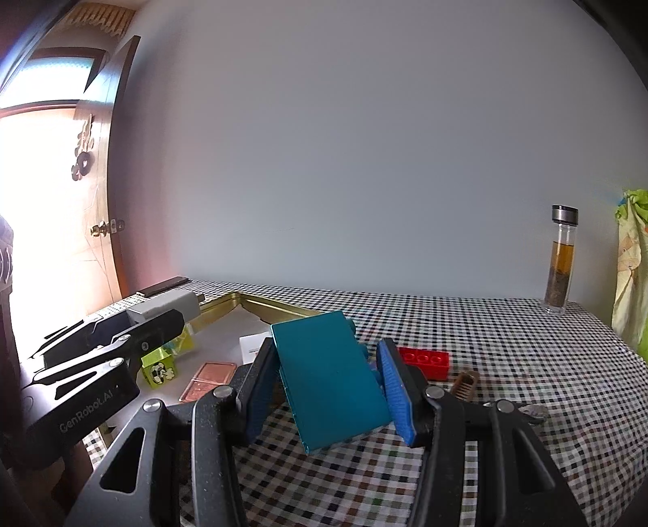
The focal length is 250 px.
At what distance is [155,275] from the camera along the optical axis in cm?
79.0

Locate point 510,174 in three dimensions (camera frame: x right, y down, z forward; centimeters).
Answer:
(37.0, -21.1, 36.9)

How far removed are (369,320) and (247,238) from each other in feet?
1.249

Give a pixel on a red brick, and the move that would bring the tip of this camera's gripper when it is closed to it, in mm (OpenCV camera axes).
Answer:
[425, 361], offset (107, 55, 120)

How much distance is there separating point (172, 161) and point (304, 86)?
0.488m

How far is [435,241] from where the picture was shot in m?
0.463

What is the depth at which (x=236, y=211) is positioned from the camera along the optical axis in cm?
59.5

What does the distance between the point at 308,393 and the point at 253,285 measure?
535mm

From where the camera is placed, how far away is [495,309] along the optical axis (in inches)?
15.58

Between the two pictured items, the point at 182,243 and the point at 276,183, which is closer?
the point at 276,183

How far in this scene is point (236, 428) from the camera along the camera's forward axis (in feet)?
0.206

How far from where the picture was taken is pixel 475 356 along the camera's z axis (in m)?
0.272

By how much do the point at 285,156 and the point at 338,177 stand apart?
0.139 metres

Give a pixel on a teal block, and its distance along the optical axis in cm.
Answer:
(330, 377), 10.0 cm

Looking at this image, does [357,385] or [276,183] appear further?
[276,183]

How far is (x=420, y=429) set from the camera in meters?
0.062

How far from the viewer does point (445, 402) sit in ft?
0.219

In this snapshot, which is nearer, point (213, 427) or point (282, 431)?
point (213, 427)

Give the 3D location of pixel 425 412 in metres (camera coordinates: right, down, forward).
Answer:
(0.032, 0.044, 0.068)
